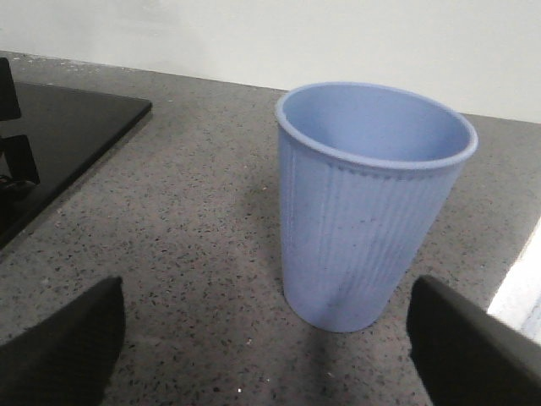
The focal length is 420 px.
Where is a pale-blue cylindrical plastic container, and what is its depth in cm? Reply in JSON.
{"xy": [365, 183], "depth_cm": 14.7}
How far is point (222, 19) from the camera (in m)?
0.457
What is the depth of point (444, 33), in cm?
43.5
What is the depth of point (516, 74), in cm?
44.5
